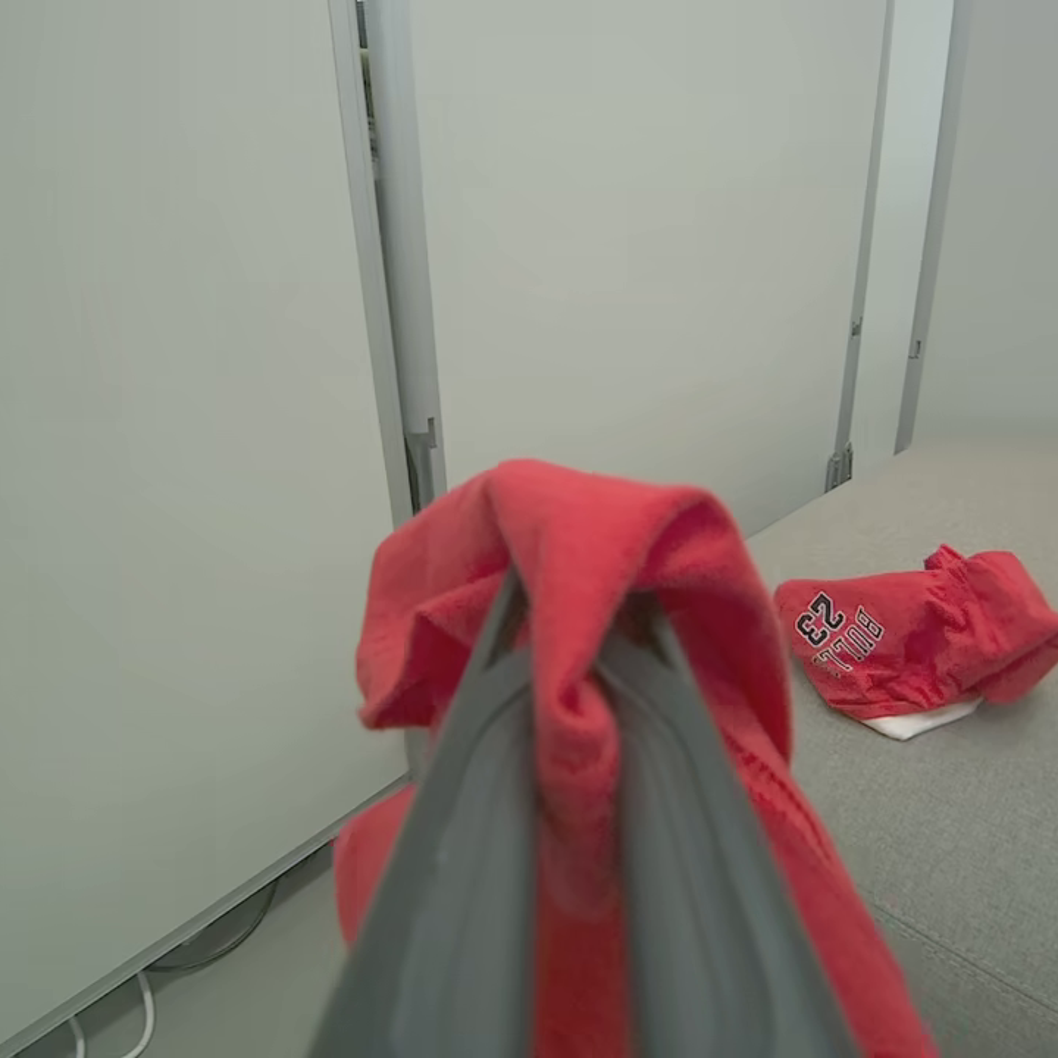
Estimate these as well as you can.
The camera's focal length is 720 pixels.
Let me know the depth of the garment seen at <916, 644>. 49 centimeters
Looking at the picture, what's the actual width of the garment seen at <916, 644>? 10 centimeters
Give me a length estimate for the garment seen at <916, 644>. 17 centimeters
